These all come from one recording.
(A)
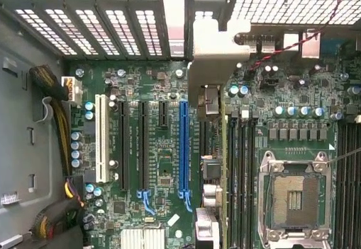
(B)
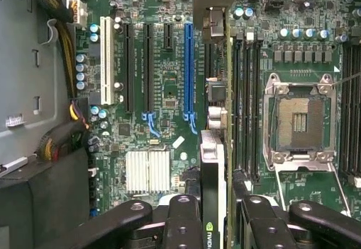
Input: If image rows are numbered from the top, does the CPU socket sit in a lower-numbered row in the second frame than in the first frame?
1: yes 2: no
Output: 1
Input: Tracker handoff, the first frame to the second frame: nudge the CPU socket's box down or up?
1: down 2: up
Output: 2
